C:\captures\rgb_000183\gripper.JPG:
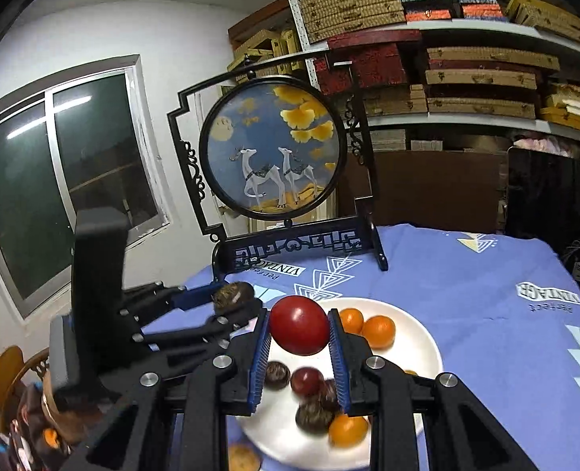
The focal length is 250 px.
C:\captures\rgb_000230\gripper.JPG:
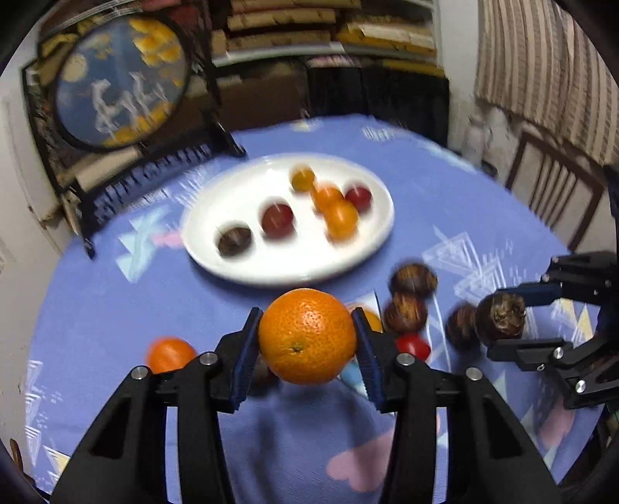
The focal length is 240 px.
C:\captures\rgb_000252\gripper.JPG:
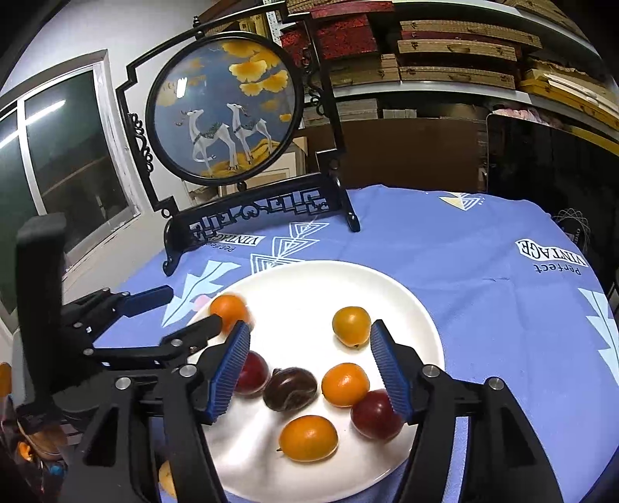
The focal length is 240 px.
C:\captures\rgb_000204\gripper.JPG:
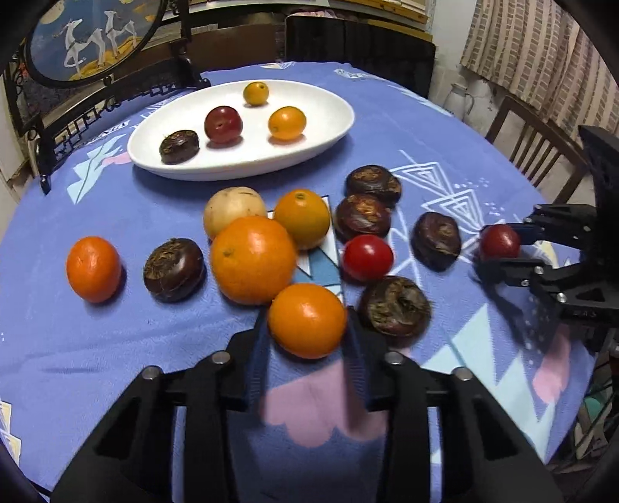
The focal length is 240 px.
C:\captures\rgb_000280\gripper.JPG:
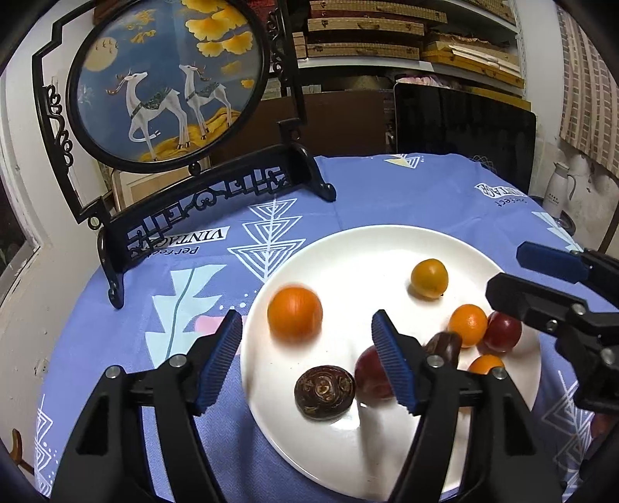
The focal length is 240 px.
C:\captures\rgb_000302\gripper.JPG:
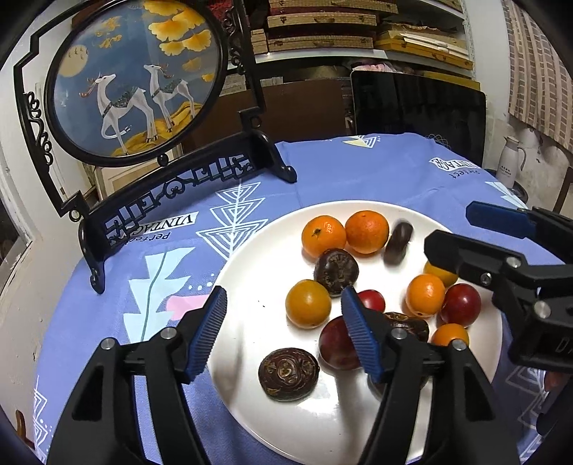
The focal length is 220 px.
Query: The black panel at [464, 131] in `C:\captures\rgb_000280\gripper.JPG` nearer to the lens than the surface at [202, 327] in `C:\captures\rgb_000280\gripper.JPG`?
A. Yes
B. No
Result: B
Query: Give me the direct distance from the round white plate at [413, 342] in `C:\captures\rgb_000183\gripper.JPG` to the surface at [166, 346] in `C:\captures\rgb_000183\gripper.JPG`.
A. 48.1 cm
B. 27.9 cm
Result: B
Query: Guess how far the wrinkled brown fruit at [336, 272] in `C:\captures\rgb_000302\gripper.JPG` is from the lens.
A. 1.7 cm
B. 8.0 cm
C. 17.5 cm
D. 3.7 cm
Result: C
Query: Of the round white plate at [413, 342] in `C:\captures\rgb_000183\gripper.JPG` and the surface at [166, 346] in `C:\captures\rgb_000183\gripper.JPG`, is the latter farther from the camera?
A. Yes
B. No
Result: B
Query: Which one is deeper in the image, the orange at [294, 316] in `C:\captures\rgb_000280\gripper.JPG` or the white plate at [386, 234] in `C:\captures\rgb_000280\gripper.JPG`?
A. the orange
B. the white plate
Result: B
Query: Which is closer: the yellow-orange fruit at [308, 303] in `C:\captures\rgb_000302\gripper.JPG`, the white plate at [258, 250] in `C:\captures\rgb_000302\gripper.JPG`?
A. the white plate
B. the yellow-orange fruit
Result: B
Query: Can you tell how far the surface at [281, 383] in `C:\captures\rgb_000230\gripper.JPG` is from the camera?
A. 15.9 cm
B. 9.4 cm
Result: A
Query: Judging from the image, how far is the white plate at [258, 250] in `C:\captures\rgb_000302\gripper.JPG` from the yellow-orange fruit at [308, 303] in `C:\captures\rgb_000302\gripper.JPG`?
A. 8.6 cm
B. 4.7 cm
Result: A
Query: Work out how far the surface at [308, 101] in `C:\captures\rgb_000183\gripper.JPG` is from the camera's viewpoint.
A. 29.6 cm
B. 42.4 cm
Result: B
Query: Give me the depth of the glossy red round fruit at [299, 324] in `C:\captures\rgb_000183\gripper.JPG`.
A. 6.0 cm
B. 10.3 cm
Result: B
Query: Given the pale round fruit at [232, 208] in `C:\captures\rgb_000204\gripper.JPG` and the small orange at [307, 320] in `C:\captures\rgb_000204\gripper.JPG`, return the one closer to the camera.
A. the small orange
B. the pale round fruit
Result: A
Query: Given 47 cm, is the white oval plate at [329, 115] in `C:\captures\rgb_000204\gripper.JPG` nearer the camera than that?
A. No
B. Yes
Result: B
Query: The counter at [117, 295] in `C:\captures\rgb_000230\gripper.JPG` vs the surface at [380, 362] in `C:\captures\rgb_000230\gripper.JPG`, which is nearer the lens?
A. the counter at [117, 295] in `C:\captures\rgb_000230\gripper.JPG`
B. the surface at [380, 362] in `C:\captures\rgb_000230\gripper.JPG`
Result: B
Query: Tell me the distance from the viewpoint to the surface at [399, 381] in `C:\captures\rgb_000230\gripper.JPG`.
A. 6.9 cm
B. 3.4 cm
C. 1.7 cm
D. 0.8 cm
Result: A
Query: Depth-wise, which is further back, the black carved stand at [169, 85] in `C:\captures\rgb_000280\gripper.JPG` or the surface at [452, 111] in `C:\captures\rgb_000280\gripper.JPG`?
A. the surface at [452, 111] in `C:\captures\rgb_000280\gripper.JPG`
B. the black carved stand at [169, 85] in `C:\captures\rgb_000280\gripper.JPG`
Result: A
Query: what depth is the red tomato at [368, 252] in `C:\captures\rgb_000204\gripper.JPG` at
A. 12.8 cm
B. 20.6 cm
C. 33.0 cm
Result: A
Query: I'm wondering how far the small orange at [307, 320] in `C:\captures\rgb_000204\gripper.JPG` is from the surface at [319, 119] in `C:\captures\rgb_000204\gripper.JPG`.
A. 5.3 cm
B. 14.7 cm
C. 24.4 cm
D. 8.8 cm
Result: C
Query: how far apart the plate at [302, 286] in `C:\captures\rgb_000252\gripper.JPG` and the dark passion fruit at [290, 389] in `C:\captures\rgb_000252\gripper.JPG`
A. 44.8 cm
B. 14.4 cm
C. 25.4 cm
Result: B
